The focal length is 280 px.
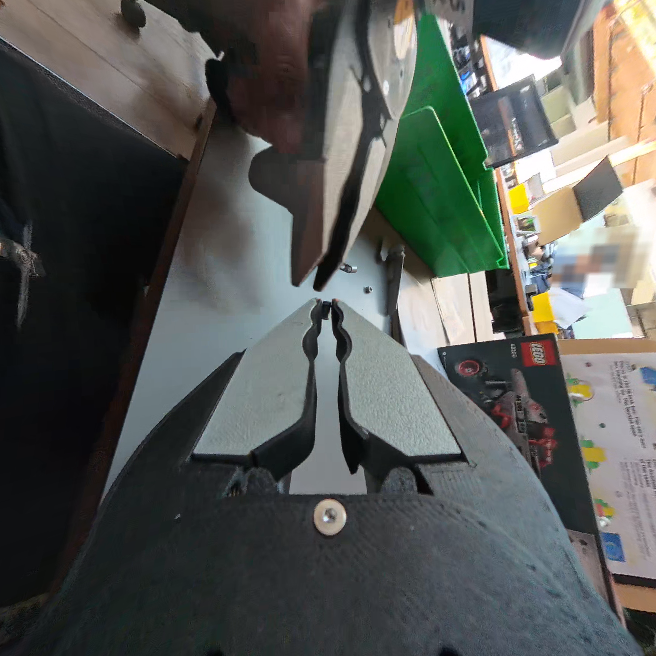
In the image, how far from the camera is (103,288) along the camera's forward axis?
0.239 m

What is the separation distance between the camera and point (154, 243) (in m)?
0.288

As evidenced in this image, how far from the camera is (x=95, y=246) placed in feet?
0.801

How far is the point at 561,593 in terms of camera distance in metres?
0.043

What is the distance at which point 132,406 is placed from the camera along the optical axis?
12.8 centimetres

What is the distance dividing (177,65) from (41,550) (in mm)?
1492

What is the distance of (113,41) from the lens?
89.3cm

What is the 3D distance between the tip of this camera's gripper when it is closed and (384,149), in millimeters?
111

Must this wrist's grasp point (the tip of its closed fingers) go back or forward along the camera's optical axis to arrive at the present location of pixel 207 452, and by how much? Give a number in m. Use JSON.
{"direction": "back", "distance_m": 0.088}

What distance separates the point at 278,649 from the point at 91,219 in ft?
1.084

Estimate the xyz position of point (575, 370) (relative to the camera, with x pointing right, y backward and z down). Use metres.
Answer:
(0.376, -0.417, 0.065)

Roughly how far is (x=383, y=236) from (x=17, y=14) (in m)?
1.195

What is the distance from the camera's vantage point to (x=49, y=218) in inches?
8.98

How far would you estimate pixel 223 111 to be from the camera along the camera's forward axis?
0.194 m

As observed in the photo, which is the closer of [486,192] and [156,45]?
[486,192]

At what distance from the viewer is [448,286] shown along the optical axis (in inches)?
20.19

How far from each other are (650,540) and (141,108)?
5.087 ft

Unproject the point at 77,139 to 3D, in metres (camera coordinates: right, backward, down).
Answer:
(-0.247, -0.272, -0.186)

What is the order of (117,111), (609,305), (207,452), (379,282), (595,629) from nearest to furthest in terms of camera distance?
(595,629) → (207,452) → (379,282) → (117,111) → (609,305)

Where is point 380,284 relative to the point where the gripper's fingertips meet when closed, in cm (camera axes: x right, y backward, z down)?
(6.2, -17.0, -3.7)

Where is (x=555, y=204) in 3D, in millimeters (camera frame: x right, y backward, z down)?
(1497, -1812, -813)

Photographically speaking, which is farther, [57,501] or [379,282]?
[379,282]

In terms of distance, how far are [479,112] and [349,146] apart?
71.19 inches

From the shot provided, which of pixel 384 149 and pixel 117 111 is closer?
pixel 384 149

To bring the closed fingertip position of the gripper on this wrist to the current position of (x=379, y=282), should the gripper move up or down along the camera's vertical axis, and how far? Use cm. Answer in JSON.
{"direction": "up", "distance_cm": 3.9}

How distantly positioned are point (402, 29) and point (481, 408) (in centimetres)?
36.6

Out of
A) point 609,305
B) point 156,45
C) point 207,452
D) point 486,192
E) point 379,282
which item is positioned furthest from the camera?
point 609,305
